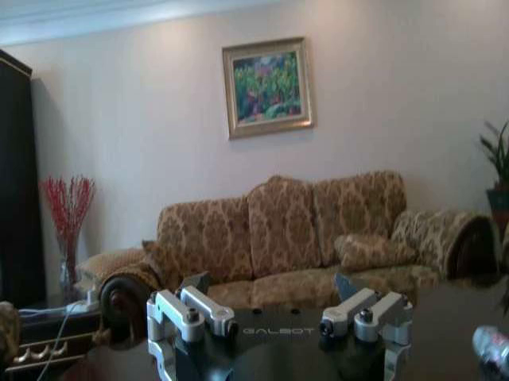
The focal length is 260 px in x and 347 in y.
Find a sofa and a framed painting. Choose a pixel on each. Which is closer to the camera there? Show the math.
Sofa: at (318, 229), depth ≈ 201.6 cm
Framed painting: at (268, 86), depth ≈ 240.3 cm
Comparison: 201.6 < 240.3
Answer: sofa
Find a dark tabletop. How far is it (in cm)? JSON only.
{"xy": [453, 318], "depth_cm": 76.8}
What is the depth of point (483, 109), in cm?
235.9
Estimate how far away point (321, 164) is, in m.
2.344
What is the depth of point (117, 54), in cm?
243.4
